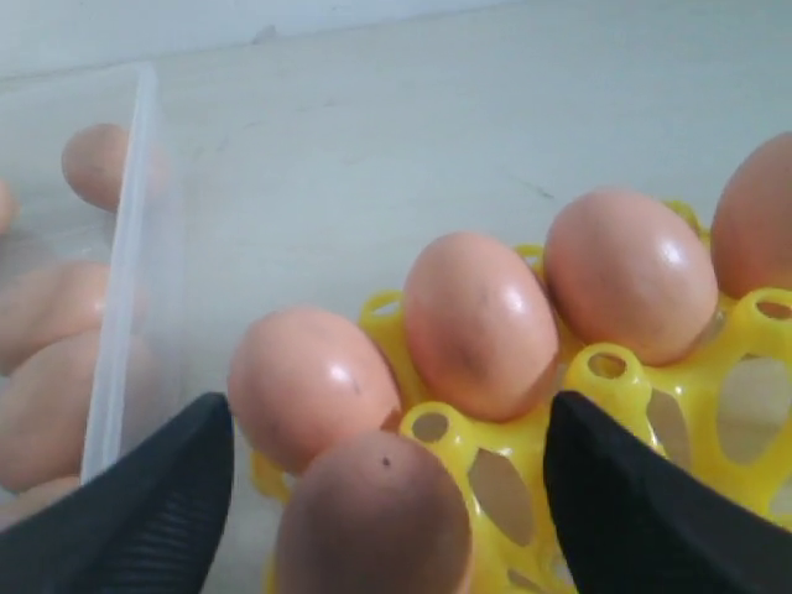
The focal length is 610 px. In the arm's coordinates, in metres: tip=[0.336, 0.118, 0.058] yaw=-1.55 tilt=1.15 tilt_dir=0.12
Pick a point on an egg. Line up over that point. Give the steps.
Egg: at (373, 521)
Going straight down, the gripper lands at: (443, 569)
Offset right in the picture ≈ 0.000 m
Offset up in the picture ≈ -0.021 m, after correcting for the viewing angle (in raw pixels, the point is above the landing spot)
Picture right, in the arm's axes = (cos(yaw), sin(yaw)) = (cos(-1.55), sin(-1.55)) = (0.021, -1.000)
Picture up, in the arm's axes = (-sin(yaw), cos(yaw)) = (1.000, 0.021)
Move = offset right × picture right + offset up × picture up = 0.000 × (0.021, -1.000) + (-0.021) × (1.000, 0.021) = (-0.021, 0.000) m
Target = tip + move = (0.336, 0.118) + (-0.021, 0.000) = (0.315, 0.118) m
Length of the move = √((-0.021)² + 0.000²) = 0.021 m
Lined up already (within 0.02 m)? 0.021 ≥ 0.02, so no
